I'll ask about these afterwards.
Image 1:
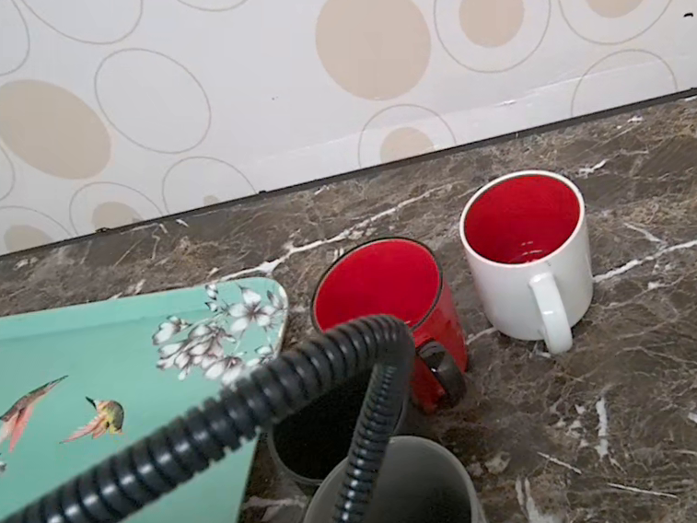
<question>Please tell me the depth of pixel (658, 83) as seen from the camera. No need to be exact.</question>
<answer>564 mm</answer>
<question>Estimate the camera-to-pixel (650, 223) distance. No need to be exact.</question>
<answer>451 mm</answer>
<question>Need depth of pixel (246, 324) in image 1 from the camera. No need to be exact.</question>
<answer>542 mm</answer>
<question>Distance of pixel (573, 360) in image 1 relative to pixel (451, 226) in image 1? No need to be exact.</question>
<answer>172 mm</answer>
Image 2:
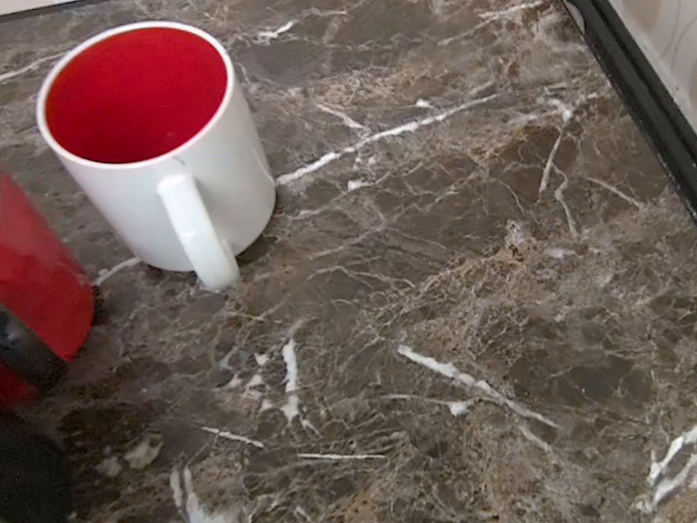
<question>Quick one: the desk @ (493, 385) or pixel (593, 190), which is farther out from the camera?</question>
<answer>Pixel (593, 190)</answer>
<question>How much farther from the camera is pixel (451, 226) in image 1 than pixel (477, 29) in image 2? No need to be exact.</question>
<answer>115 mm</answer>
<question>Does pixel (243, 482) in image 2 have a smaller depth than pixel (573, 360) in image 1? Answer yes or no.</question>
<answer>Yes</answer>
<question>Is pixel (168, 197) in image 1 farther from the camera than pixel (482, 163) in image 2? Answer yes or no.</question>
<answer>Yes</answer>
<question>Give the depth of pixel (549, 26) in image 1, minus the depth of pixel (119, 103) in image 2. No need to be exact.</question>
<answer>216 mm</answer>
